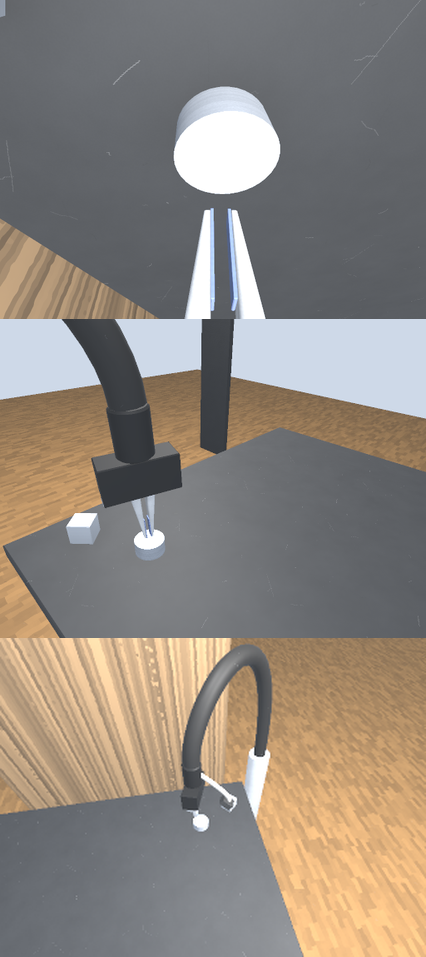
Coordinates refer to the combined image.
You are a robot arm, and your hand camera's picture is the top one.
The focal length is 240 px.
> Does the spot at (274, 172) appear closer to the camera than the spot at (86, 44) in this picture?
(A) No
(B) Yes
(A) No
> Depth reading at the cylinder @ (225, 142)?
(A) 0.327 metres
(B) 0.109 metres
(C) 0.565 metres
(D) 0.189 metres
(B) 0.109 metres
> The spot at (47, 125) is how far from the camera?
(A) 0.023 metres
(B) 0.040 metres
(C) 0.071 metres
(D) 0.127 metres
(D) 0.127 metres
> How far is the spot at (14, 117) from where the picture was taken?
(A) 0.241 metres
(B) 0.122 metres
(B) 0.122 metres
